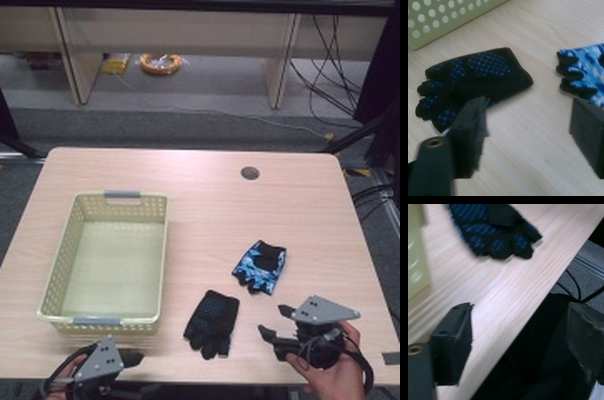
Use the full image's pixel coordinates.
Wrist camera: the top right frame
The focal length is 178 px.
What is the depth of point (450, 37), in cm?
25.6
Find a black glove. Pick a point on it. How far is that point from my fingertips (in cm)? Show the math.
Where the fingertips would meet: at (526, 111), depth ≈ 11.2 cm
Black glove: at (470, 77), depth ≈ 19.9 cm
Ahead = object depth − fingertip depth = 19.9 − 11.2 = 8.7 cm
Right of the fingertips ≈ -5.5 cm
Down from the fingertips ≈ -3.1 cm
Distance = √(ahead² + right² + down²) = √(8.7² + (-5.5)² + (-3.1)²) = 10.7 cm
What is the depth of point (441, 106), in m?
0.182
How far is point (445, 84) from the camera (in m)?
0.201
